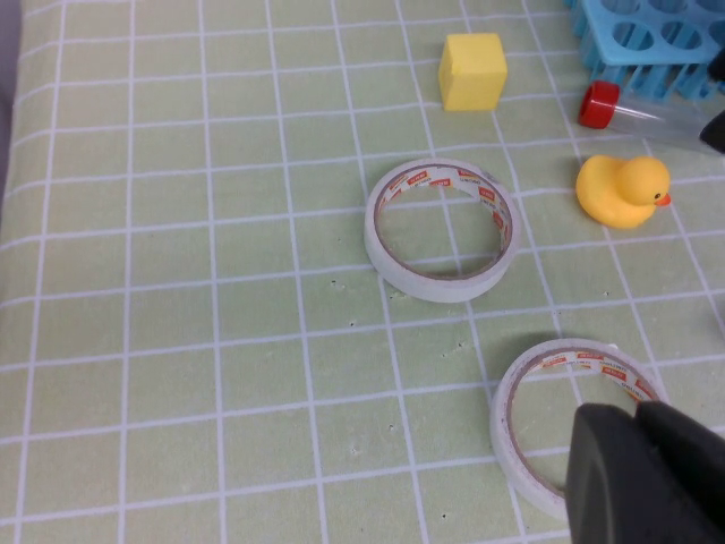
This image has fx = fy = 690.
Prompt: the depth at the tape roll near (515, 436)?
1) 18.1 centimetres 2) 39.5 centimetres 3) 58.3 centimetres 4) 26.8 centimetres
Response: 2

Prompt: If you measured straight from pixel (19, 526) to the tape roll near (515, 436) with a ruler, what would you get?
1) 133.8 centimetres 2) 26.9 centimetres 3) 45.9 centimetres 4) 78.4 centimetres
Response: 2

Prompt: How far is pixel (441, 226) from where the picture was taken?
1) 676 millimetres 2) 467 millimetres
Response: 2

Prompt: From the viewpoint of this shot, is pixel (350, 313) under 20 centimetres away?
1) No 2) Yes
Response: 1

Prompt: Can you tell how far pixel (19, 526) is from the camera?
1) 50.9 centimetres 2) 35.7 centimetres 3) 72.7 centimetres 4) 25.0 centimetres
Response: 2

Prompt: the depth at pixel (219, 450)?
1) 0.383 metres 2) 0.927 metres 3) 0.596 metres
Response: 1

